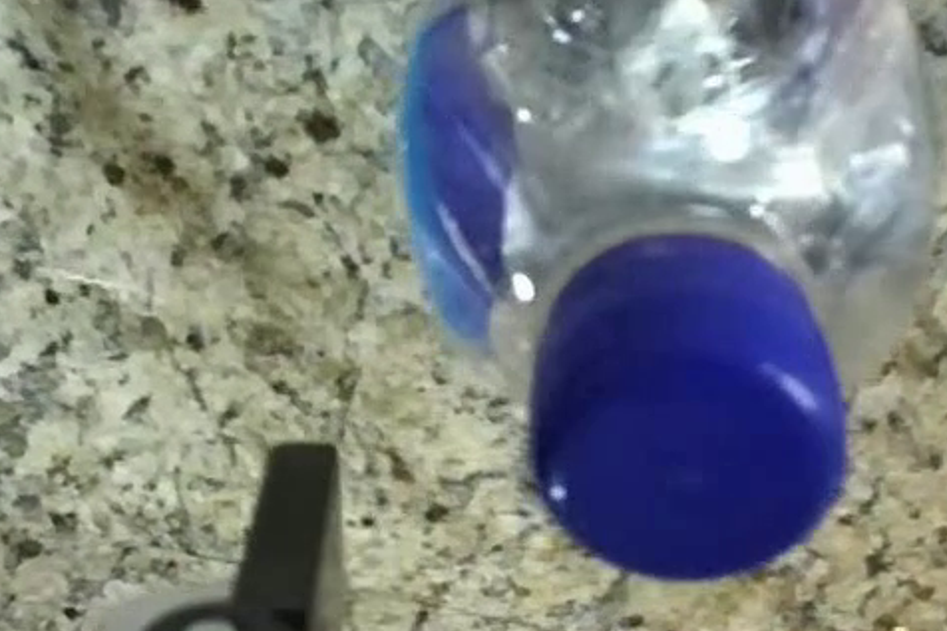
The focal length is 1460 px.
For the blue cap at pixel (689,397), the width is 2.9 centimetres.
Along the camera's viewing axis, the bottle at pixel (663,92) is 15.5 centimetres out.
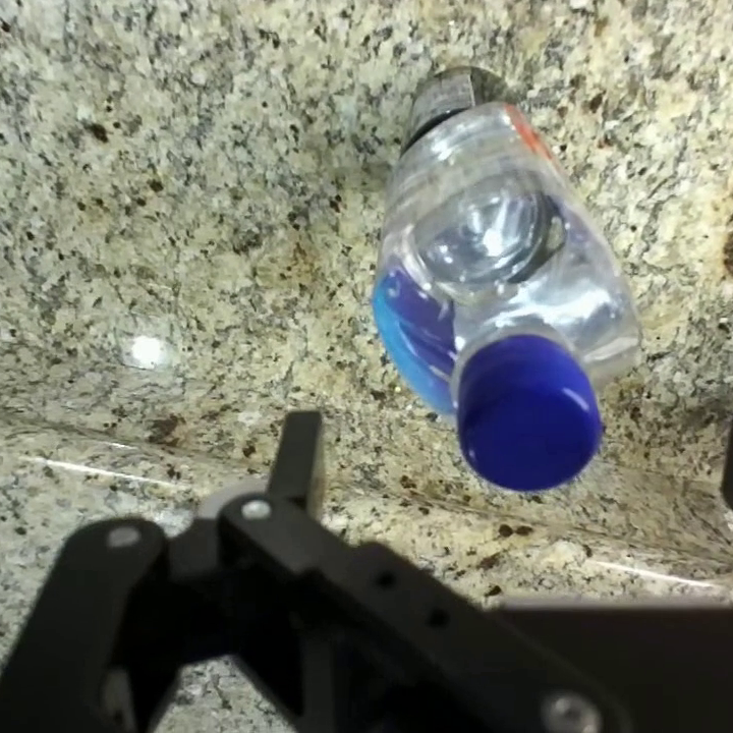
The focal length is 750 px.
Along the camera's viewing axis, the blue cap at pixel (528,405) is 14.9 centimetres out.
